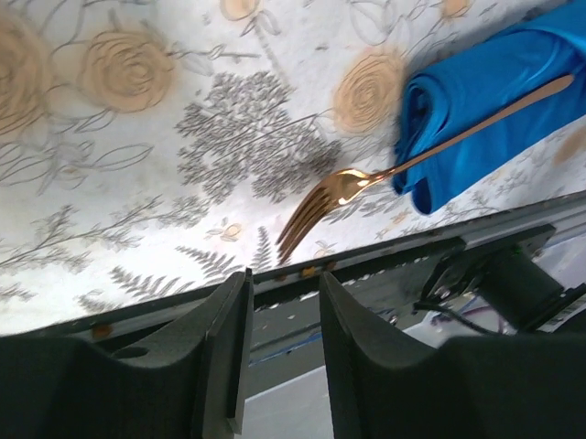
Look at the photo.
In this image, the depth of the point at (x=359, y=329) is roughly 8.6 centimeters.
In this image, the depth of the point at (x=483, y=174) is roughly 24.4 centimeters.
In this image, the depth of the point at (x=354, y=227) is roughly 24.9 centimeters.
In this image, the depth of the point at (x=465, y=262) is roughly 36.8 centimeters.
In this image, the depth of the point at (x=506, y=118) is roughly 23.0 centimeters.
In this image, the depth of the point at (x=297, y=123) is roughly 17.1 centimeters.
